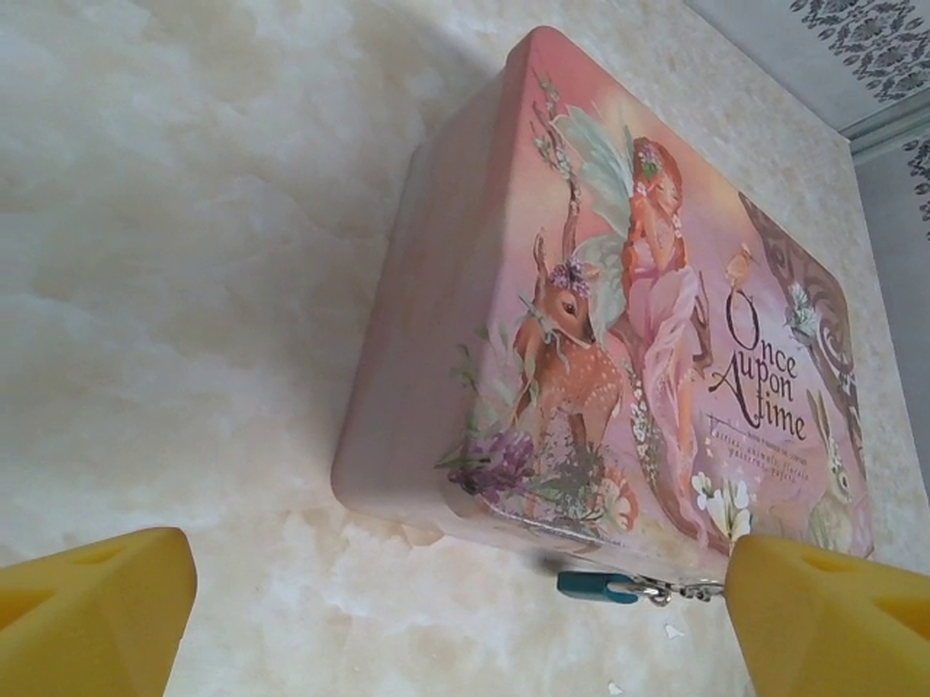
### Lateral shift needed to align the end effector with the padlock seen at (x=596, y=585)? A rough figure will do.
About 6 centimetres right.

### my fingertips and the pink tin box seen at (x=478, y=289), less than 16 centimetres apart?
yes

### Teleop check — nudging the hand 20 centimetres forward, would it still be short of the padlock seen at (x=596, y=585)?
no

